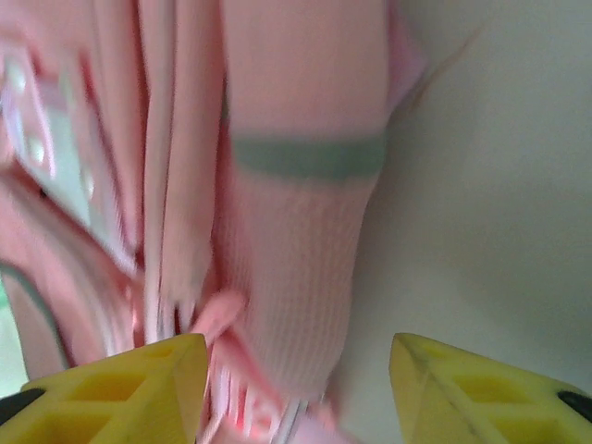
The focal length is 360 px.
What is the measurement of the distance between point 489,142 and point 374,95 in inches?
1.40

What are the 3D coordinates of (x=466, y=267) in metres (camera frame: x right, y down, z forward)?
(0.048, 0.013, 0.100)

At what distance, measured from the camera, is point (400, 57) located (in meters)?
0.088

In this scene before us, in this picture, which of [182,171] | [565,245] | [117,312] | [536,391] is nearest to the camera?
[536,391]

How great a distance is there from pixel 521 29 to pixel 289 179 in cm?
6.1

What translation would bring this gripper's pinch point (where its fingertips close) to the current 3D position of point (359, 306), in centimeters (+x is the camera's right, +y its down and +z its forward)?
(2.2, -0.4, 3.4)

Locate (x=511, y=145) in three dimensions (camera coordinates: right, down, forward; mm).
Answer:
(52, -18, 86)

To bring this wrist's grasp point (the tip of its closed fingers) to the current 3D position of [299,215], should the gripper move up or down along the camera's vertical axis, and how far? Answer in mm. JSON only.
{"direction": "up", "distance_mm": 35}

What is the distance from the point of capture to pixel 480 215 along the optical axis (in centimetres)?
9.5

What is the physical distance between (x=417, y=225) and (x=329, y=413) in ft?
0.293

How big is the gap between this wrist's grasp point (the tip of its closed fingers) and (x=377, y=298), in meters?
0.039

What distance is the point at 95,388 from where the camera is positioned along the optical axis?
0.070 meters

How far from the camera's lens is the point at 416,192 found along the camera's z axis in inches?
4.13

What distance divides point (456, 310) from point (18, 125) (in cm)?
20.8

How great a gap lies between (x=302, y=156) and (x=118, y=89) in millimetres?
69

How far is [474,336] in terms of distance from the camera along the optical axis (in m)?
0.103

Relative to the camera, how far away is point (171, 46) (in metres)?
0.096

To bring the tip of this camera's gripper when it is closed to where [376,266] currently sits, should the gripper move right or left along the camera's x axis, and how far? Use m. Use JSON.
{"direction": "right", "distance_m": 0.026}

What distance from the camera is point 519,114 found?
84mm

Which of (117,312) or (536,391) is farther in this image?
(117,312)

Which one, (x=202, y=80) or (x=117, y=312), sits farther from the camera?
(x=117, y=312)

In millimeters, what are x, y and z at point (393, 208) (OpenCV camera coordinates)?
(30, -4, 111)

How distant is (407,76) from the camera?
91 millimetres

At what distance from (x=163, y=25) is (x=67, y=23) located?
5.0cm

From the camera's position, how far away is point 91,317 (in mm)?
167

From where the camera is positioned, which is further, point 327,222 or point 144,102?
point 144,102

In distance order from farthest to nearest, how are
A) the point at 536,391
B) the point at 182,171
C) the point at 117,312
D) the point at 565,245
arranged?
the point at 117,312
the point at 182,171
the point at 565,245
the point at 536,391
